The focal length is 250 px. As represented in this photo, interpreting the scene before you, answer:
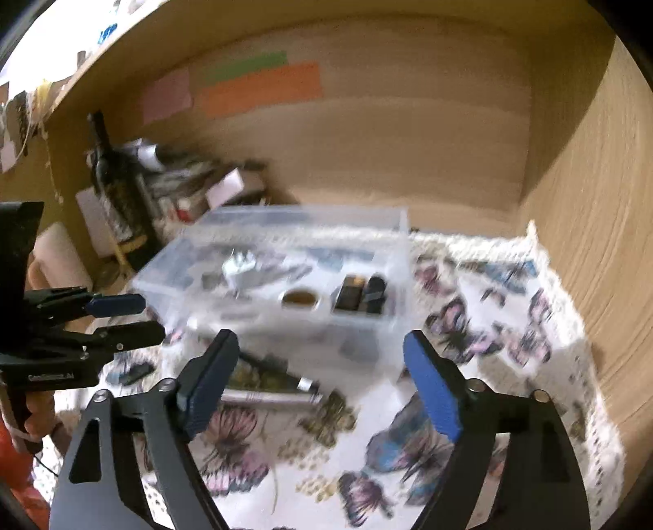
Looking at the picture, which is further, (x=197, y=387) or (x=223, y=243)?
(x=223, y=243)

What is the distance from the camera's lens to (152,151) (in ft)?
0.928

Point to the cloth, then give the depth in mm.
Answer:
(490, 327), 208 mm

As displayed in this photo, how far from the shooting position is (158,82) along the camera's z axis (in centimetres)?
31.0

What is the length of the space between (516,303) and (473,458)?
0.867 ft

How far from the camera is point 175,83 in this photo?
0.311 metres

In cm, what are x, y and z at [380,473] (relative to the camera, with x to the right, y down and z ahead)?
(4.1, 13.9, 12.7)

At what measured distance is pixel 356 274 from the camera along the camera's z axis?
27.7cm

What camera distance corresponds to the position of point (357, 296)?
9.84 inches

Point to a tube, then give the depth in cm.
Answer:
[269, 397], 17.7 cm

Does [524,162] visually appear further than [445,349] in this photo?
Yes

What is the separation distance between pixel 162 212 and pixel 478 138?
0.508 metres

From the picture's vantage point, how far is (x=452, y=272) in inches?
11.04

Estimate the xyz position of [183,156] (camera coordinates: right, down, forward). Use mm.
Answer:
(-252, -210, 380)

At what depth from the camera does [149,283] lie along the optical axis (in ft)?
0.652

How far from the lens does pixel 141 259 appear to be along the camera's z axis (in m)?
0.342

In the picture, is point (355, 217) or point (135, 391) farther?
point (355, 217)

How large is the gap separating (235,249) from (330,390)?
0.257 metres

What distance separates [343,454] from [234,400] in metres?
0.098
